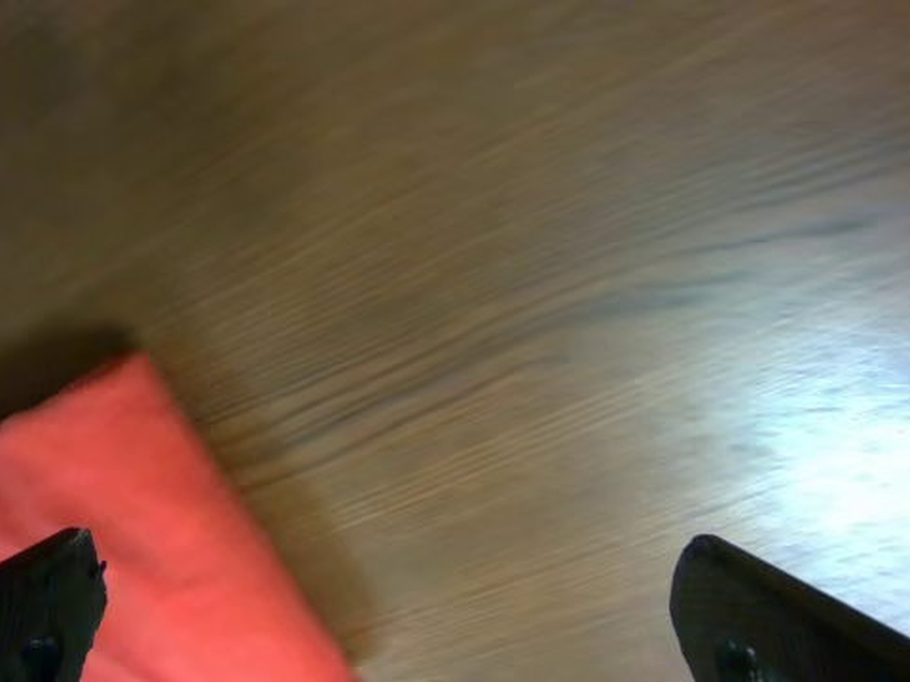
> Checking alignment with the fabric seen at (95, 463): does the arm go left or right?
left
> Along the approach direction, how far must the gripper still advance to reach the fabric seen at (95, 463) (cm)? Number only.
11.5
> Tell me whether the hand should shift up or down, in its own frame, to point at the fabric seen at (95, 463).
down
